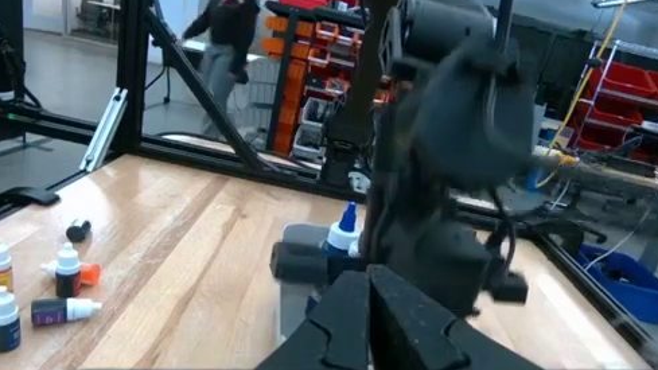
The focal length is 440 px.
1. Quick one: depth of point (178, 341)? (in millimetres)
348 mm
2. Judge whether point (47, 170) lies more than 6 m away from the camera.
no
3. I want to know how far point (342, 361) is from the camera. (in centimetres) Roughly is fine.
6 cm
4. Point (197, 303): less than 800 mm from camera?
yes
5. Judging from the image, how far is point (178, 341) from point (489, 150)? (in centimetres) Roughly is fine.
28 cm
